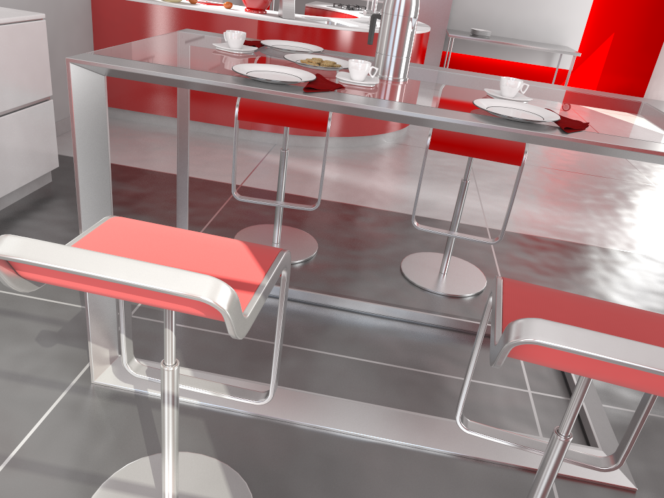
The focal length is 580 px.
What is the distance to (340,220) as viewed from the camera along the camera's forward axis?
10.6 ft

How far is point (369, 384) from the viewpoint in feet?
6.54

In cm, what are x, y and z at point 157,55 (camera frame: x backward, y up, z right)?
(-155, 52, -47)

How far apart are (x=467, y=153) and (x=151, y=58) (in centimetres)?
132

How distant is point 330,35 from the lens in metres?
4.01

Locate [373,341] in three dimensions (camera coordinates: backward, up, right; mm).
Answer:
(-2224, -357, 159)

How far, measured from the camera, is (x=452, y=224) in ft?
8.73

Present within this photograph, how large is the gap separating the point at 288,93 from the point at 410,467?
1107mm

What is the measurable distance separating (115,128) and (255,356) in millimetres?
2821

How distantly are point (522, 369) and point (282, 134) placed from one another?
2.74 metres

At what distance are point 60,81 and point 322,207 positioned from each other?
203 cm

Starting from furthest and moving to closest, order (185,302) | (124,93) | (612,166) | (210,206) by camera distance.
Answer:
(612,166) > (124,93) > (210,206) > (185,302)

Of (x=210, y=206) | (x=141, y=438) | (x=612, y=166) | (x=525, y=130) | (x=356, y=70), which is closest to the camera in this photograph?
(x=525, y=130)

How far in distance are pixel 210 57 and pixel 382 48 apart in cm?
49

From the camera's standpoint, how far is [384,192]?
371 cm

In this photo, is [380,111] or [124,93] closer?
[380,111]

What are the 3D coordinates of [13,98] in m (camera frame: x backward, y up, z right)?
(-2.69, 0.70, -1.49)

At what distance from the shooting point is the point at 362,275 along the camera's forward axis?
268 centimetres

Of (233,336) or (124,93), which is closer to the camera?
(233,336)

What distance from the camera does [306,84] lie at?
1453 mm

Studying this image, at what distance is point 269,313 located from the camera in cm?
230

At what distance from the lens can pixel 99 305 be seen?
173 centimetres

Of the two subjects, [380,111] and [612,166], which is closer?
[380,111]
